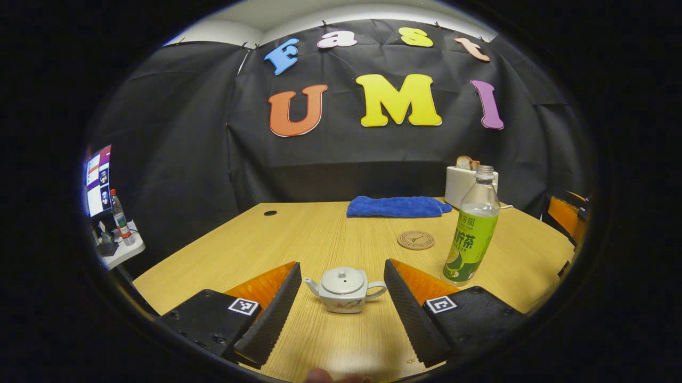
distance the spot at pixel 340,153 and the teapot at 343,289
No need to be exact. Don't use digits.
fifty-nine centimetres
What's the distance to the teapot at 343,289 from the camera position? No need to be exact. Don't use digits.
fifteen centimetres
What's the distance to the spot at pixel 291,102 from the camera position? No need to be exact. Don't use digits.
sixty-seven centimetres
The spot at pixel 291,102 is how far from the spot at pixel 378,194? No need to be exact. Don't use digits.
sixty-three centimetres
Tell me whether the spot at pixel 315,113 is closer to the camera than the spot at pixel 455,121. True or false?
false
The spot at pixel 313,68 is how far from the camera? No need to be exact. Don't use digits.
sixty-two centimetres
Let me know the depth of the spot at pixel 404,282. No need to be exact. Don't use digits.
ten centimetres
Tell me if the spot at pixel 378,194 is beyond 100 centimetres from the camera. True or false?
false
